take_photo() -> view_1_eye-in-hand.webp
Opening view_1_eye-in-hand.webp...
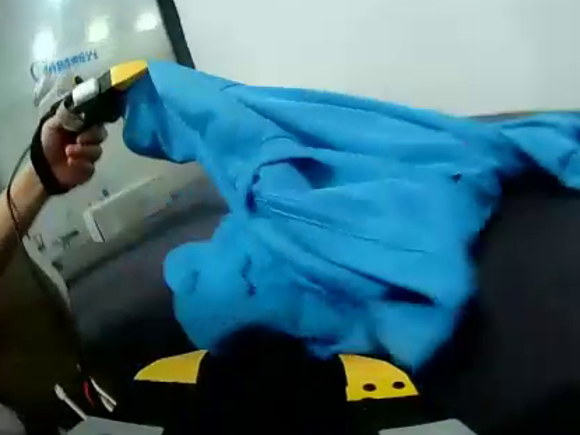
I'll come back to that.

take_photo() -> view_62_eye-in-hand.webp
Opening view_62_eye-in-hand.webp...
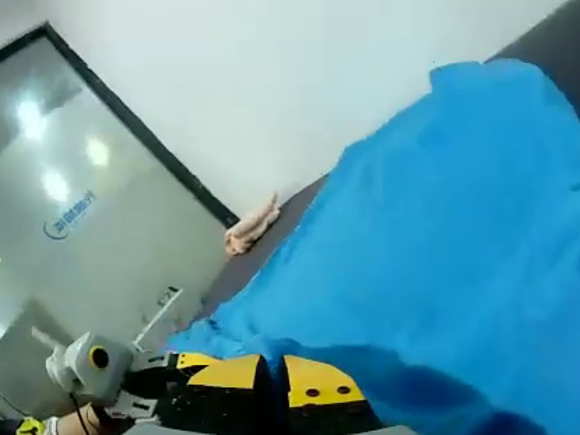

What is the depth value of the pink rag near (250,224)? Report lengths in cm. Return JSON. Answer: {"value_cm": 77.8}
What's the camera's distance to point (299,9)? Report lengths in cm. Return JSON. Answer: {"value_cm": 48.3}
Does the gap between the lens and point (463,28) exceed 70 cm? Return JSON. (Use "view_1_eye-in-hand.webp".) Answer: {"value": false}
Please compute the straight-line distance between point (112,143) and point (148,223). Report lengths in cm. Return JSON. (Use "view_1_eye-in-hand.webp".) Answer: {"value_cm": 52.3}
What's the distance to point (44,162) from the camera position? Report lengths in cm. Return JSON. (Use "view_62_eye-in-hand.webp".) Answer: {"value_cm": 83.4}
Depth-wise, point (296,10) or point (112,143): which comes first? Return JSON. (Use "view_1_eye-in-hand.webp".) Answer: {"value": "point (296,10)"}
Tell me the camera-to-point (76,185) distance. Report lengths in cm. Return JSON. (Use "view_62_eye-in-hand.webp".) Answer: {"value_cm": 89.3}
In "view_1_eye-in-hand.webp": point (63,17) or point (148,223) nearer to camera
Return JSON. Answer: {"value": "point (148,223)"}
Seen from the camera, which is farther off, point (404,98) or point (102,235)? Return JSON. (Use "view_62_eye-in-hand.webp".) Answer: {"value": "point (102,235)"}
